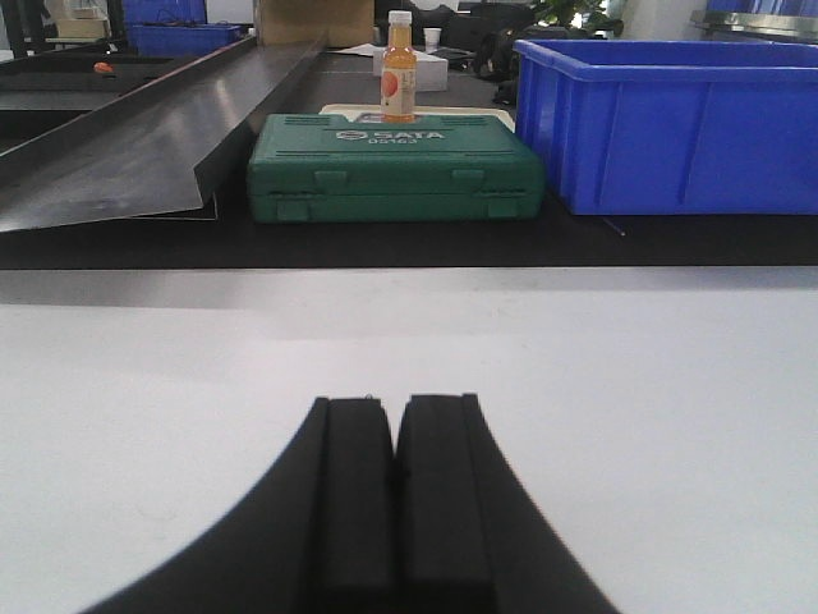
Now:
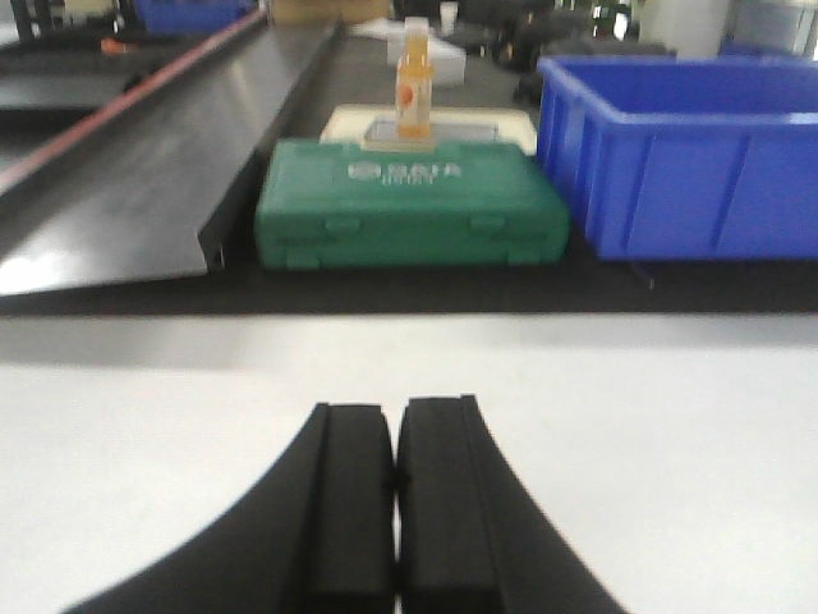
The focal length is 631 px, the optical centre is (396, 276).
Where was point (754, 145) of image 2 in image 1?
[713, 94]
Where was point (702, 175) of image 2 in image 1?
[667, 127]
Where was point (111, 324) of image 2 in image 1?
[108, 273]
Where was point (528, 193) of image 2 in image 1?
[507, 149]
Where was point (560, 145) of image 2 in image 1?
[536, 116]
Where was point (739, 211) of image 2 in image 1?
[704, 162]
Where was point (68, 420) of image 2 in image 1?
[68, 345]
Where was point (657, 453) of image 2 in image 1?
[629, 363]
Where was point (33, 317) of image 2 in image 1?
[32, 268]
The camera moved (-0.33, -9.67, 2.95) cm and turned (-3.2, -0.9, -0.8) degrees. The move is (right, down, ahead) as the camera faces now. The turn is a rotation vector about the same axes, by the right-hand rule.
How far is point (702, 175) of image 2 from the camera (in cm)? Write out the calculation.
Match in image 1: (667, 127)
Lens distortion: small
With the camera's turn undone = (667, 127) rotated by (3.2, 0.9, 0.8) degrees = (685, 92)
Parallax in y = 92 - 175 = -83 px
Pixels from centre = 92 - 276 = -184 px
Depth = (focal length * move down - pixels from centre * move ahead) / parallax = (631 * (-9.67) - (-184) * 2.95) / (-83) = (-6101.77 - (-542.8)) / (-83) = -5558.97 / (-83) = 67.0 cm
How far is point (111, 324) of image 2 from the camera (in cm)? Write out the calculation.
Match in image 1: (108, 273)
Lens distortion: small
With the camera's turn undone = (108, 273) rotated by (3.2, 0.9, 0.8) degrees = (120, 234)
Parallax in y = 234 - 324 = -90 px
Pixels from centre = 234 - 276 = -42 px
Depth = (focal length * move down - pixels from centre * move ahead) / parallax = (631 * (-9.67) - (-42) * 2.95) / (-90) = (-6101.77 - (-123.9)) / (-90) = -5977.87 / (-90) = 66.4 cm
